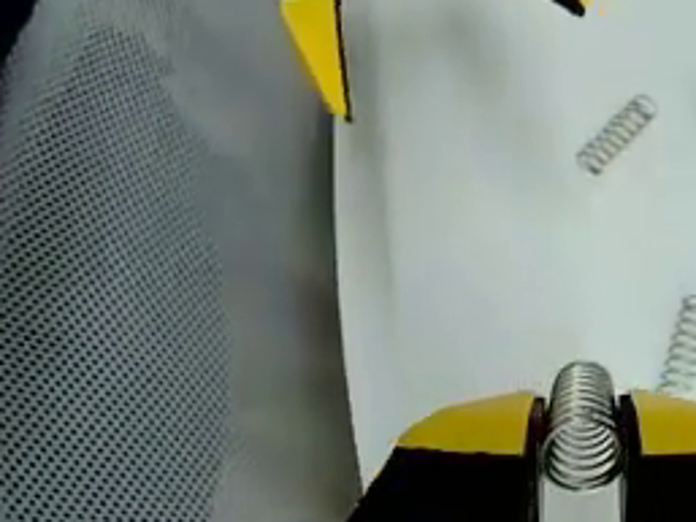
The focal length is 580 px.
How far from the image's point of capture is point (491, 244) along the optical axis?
0.28 meters

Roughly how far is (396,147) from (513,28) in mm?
110

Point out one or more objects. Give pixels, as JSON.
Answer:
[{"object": "grey mesh chair", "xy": [134, 323]}]

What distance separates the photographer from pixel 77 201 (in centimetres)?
23.8

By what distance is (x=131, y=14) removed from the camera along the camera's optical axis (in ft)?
0.85

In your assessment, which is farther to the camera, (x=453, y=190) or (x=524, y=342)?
(x=453, y=190)

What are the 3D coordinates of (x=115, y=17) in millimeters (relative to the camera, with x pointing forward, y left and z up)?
(251, 124, 107)

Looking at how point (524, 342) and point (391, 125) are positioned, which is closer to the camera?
point (524, 342)

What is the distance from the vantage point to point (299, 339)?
31.6cm

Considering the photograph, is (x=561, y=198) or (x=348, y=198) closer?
(x=561, y=198)

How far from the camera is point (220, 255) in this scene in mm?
297

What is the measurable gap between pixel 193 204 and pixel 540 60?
0.21 meters

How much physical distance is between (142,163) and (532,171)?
200 mm

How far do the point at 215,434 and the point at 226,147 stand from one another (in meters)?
0.15

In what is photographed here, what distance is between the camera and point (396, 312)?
0.927ft

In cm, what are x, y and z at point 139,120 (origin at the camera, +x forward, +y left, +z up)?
(26.5, 10.6, 6.1)

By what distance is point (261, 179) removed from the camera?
32.7 centimetres

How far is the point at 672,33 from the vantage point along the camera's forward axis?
287mm
